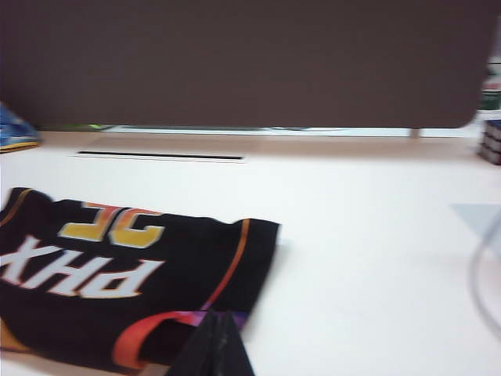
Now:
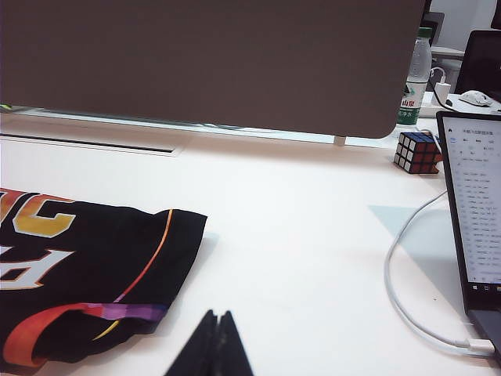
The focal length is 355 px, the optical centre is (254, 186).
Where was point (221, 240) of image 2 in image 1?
[295, 247]
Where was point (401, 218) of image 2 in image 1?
[487, 216]
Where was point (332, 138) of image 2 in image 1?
[406, 131]
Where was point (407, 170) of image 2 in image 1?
[493, 161]
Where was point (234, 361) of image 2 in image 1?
on the gripper
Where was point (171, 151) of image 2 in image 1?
[241, 158]
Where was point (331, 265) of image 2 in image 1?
[410, 271]
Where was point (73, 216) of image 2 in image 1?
[162, 228]
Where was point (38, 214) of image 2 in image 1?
[132, 227]
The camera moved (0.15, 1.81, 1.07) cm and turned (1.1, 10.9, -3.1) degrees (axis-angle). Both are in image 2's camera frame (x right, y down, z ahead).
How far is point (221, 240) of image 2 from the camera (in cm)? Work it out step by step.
Match in image 1: (295, 247)
Lens distortion: small
Corrected for the turn = (295, 247) rotated by (-1.1, -10.9, 3.1) degrees = (224, 254)
Parallax in y = 254 − 240 = 14 px
Pixels from centre = 254 − 186 = 68 px
Depth = (focal length × move down − pixels from centre × move ahead) ÷ parallax = (355 × 1.81 − 68 × 1.07) ÷ 14 = (642.55 − 72.76) ÷ 14 = 569.79 ÷ 14 = 40.7 cm
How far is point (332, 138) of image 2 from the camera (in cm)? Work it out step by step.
Match in image 1: (406, 131)
Lens distortion: small
Corrected for the turn = (406, 131) rotated by (-1.1, -10.9, 3.1) degrees = (333, 147)
Parallax in y = 147 − 138 = 9 px, too small to triangulate
Estimated depth ≈ 77.2 cm
